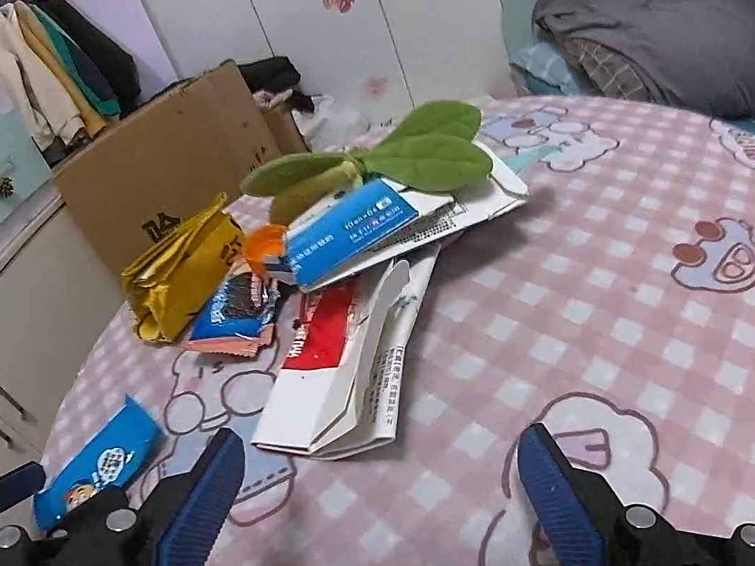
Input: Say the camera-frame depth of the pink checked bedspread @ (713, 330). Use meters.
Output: 0.135 m.
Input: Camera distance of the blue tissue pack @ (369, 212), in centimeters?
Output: 18.8 cm.
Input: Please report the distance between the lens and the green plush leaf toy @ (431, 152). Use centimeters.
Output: 19.8 cm.
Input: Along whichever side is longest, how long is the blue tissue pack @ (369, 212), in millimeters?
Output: 59 mm.
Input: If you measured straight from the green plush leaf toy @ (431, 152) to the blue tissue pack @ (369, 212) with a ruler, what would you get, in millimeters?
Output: 45 mm.
